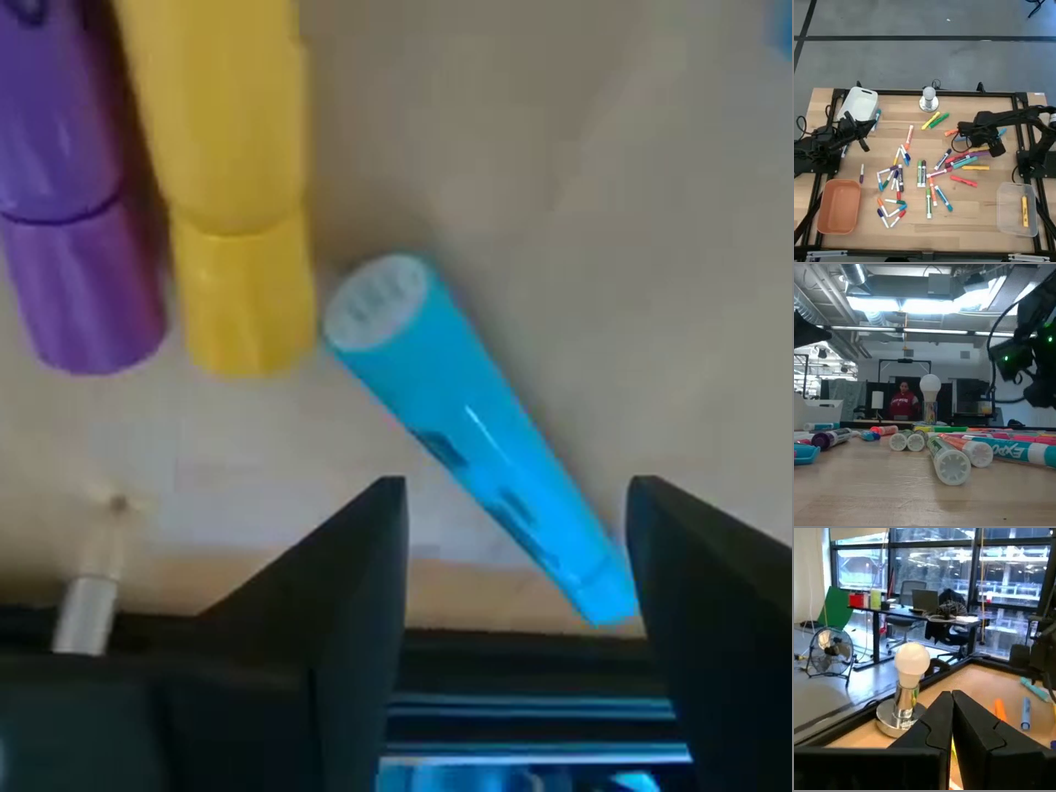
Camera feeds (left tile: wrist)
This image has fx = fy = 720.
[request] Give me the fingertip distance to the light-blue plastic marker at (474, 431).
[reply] 0.6 in away.
